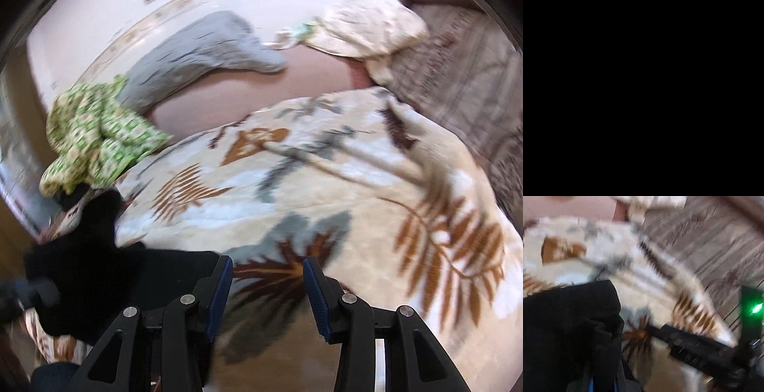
Q1. What's the range from the camera to the point at <745, 382>?
[a] 14.4 cm
[b] 42.0 cm
[c] 8.5 cm
[d] 24.6 cm
A1. [a]

Q2. How far away does the point at <640, 262> sit from the point where this was shot?
[a] 251.5 cm
[b] 49.1 cm
[c] 84.6 cm
[d] 145.9 cm
A2. [b]

Q3. Distance, the point at <744, 253> to the point at <640, 262>?
[a] 59.8 cm
[b] 32.9 cm
A3. [b]

Q4. Find the distance between the point at <757, 282> and the camera.
[a] 22.2 cm
[b] 93.1 cm
[c] 190.8 cm
[d] 45.5 cm
A4. [d]

Q5. Distance of the point at <720, 343> from the lens?
[a] 4.9 cm
[b] 10.7 cm
[c] 23.2 cm
[d] 50.6 cm
A5. [c]

Q6. What's the distance between the point at <681, 309> and the point at <720, 343>?
[a] 18.8 cm
[b] 81.2 cm
[c] 39.1 cm
[d] 9.0 cm
A6. [a]

